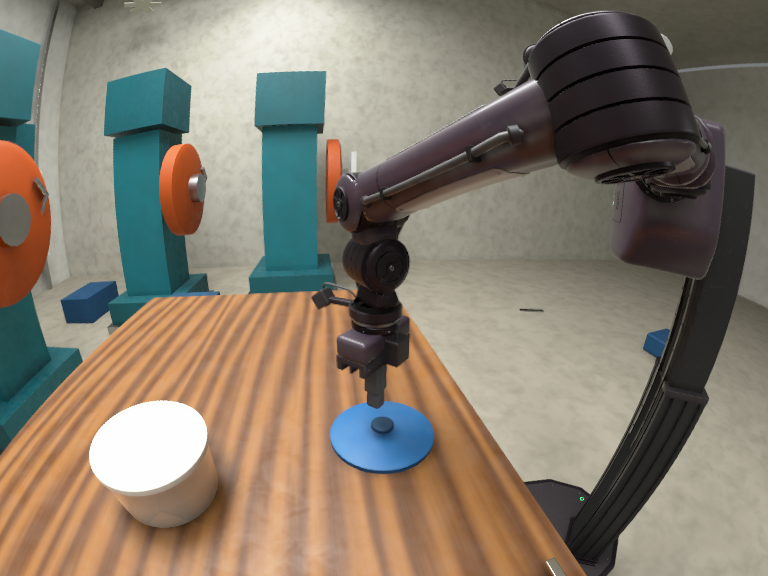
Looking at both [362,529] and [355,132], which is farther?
[355,132]

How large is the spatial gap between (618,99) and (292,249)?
3.52 meters

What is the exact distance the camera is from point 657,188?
312 mm

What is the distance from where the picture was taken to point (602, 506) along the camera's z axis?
1.936ft

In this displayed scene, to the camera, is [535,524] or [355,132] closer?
[535,524]

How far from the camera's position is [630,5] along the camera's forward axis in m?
3.18

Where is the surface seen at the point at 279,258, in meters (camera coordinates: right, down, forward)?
(-1.126, -0.318, 3.442)

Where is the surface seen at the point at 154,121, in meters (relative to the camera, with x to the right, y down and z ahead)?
(-1.946, -1.412, 2.087)

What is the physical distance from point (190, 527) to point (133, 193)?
306.9 cm

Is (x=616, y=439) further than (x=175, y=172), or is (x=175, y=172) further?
(x=175, y=172)

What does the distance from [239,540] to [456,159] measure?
1.482 ft

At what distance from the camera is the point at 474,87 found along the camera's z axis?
4600 mm

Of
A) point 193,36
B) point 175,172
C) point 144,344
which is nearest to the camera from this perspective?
point 144,344

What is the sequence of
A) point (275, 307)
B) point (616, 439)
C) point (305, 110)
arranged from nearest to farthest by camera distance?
point (275, 307) < point (616, 439) < point (305, 110)

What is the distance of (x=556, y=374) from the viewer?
84.57 inches

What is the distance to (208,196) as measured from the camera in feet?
14.33

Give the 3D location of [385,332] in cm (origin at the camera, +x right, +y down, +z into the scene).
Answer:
(0.2, 5.5, 40.9)

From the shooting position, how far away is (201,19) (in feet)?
11.10

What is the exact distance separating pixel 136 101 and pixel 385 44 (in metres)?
3.72

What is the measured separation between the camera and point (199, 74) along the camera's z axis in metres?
3.72

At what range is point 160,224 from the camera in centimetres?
245.0

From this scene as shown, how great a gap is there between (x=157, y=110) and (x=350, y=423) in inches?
117.30

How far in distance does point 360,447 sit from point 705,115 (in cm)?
926.2
